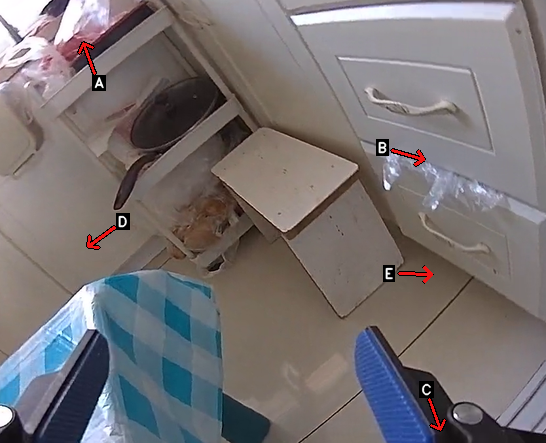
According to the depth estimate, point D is 1.131 meters from the camera.
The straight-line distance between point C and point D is 1.215 meters.
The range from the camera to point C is 0.071 meters.
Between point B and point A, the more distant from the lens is point A.
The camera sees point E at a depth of 0.729 meters.
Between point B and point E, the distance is 0.321 meters.
